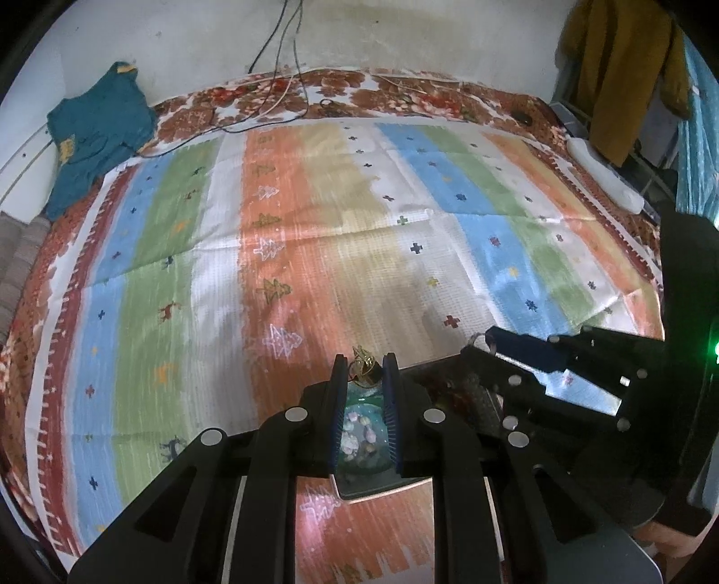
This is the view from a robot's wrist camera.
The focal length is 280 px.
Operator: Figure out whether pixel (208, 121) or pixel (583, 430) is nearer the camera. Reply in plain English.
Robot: Measured from the camera, the closer of pixel (583, 430) and pixel (208, 121) is pixel (583, 430).
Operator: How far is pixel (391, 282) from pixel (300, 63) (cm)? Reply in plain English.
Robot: The segment joining pixel (391, 282) and pixel (300, 63) has a length of 89.6 centimeters.
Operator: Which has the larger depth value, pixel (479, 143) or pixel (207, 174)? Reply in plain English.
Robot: Checking pixel (479, 143) against pixel (207, 174), the farther from the camera turns out to be pixel (479, 143).
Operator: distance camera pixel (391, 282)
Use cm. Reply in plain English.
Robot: The scene depth at pixel (391, 282) is 33.4 centimeters.
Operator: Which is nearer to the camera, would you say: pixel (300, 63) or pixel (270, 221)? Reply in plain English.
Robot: Between pixel (270, 221) and pixel (300, 63), the nearer to the camera turns out to be pixel (270, 221).
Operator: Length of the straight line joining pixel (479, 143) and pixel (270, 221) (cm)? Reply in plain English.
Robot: The segment joining pixel (479, 143) and pixel (270, 221) has a length of 60.0 centimeters.
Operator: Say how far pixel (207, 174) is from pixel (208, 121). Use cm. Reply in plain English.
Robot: Between pixel (207, 174) and pixel (208, 121), the distance is 31.3 centimeters.
